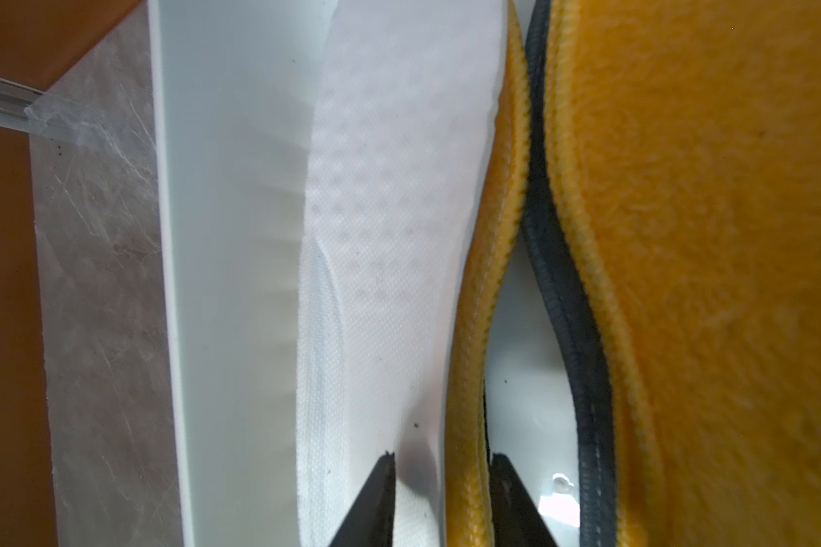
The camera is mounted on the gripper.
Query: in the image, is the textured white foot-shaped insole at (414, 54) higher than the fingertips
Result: yes
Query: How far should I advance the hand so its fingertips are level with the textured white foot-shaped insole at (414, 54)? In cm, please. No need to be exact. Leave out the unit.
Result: 6
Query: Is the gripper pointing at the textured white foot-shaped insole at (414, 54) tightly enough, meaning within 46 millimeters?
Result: no
